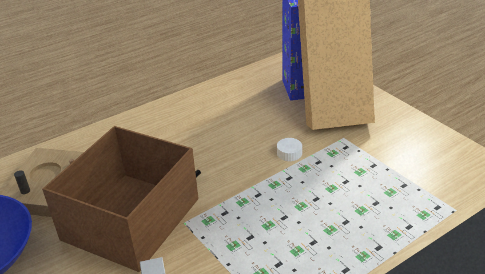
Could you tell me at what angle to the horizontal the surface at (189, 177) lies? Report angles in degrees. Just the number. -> 90
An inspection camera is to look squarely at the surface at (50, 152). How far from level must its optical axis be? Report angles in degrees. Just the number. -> 90
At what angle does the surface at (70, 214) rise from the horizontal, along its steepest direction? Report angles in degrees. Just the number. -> 90
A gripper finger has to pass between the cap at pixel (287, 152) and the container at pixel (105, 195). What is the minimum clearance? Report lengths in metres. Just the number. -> 0.145
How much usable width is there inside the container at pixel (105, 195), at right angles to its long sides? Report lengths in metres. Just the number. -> 0.121
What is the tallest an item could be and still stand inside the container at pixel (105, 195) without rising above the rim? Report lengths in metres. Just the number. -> 0.088
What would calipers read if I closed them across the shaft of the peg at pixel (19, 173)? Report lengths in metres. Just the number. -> 0.013
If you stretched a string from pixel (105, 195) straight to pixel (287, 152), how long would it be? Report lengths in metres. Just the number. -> 0.270
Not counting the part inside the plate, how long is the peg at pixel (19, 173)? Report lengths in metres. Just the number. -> 0.032
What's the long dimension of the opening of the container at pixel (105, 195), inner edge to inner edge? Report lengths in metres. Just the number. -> 0.138
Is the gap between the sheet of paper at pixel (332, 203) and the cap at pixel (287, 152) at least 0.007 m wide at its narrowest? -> no
